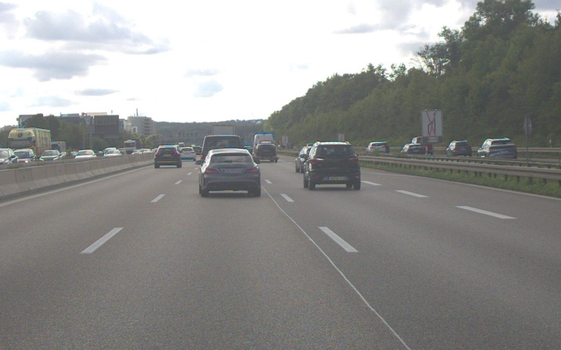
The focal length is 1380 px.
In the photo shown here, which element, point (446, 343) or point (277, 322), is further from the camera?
point (277, 322)

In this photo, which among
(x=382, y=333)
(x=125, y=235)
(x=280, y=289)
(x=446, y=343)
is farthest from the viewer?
(x=125, y=235)

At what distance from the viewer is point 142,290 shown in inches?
551

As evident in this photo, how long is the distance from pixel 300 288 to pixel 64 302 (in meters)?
2.47

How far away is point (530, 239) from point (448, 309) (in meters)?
8.72

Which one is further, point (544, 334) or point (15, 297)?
point (15, 297)

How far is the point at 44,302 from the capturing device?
507 inches

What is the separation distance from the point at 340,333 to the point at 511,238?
10.3 m

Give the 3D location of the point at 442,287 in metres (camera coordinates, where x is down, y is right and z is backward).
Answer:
(1.13, 1.64, -14.05)

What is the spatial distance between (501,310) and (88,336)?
12.0 feet

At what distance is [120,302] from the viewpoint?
13.1 m

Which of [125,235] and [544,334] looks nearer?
[544,334]

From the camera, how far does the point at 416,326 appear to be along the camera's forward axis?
11.2 meters

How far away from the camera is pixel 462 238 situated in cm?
2086

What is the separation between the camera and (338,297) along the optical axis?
43.3 ft

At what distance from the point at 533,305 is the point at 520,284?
1773 millimetres

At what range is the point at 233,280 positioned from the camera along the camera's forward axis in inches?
583

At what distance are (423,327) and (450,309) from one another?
1.14 metres

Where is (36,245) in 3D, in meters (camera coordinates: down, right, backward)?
(1.04, -3.61, -20.32)

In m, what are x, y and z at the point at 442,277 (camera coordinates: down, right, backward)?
(1.10, 1.76, -15.09)

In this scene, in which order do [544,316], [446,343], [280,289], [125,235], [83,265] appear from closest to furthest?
1. [446,343]
2. [544,316]
3. [280,289]
4. [83,265]
5. [125,235]

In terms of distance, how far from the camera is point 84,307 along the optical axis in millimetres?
12597

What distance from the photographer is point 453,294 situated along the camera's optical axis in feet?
44.3
